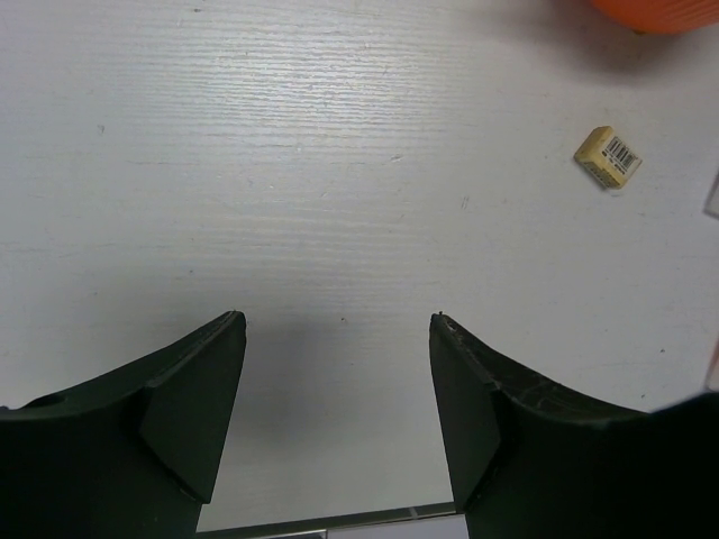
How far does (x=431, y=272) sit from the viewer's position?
26.3 centimetres

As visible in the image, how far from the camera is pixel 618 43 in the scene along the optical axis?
10.09 inches

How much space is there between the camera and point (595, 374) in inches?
11.85

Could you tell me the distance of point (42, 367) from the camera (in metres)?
0.233

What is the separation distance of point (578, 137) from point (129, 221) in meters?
0.259

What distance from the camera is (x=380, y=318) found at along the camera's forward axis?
10.34 inches

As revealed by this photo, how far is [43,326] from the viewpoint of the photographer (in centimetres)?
22.8

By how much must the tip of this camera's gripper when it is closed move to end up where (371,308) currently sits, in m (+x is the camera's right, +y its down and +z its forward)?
(0.017, 0.003, 0.111)

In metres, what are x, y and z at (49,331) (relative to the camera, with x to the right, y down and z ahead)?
(-0.158, 0.031, 0.230)

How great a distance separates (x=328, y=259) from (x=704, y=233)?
0.256m

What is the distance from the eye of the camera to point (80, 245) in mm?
224

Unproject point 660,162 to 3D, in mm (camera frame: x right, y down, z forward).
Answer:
(196, -71, 277)

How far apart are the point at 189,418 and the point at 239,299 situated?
148 millimetres

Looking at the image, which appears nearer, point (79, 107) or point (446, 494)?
point (79, 107)

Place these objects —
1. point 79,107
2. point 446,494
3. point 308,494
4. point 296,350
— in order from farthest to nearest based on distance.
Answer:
point 446,494, point 308,494, point 296,350, point 79,107

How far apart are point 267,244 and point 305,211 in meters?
0.027

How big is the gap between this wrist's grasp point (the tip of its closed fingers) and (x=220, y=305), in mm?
115

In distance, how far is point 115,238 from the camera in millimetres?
227

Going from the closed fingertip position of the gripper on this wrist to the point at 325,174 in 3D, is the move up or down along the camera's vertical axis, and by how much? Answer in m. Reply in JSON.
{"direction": "up", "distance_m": 0.071}

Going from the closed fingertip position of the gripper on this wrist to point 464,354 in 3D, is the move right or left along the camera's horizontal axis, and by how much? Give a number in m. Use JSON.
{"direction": "right", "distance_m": 0.032}

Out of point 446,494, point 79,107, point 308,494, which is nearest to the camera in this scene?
point 79,107

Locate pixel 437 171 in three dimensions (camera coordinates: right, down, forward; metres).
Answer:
(0.049, -0.058, 0.251)

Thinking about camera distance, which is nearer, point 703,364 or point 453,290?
point 453,290

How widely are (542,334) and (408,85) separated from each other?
6.93 inches

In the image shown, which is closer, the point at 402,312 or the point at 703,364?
the point at 402,312

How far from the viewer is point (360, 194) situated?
24.6 cm

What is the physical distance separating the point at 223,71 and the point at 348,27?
69 mm
